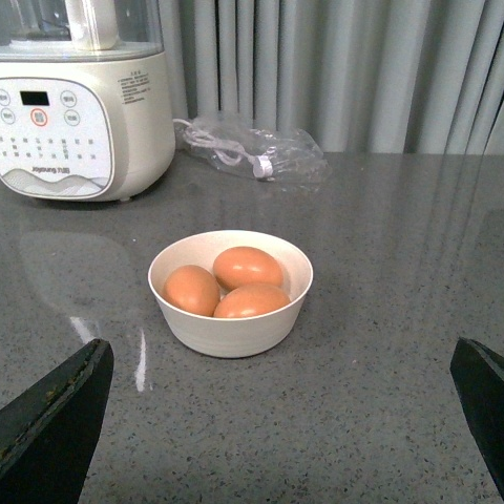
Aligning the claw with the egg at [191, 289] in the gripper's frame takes 4.3 centimetres left and 9.6 centimetres down.
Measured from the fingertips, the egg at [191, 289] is 19.7 centimetres away.
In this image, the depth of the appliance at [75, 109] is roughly 43.4 centimetres.
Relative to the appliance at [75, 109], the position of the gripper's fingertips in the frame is lower.
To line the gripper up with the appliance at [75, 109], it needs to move 18.2 centimetres left.
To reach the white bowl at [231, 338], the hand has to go left.
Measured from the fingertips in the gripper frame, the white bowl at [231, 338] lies 1.4 centimetres left, 11.0 centimetres down and 13.1 centimetres forward.
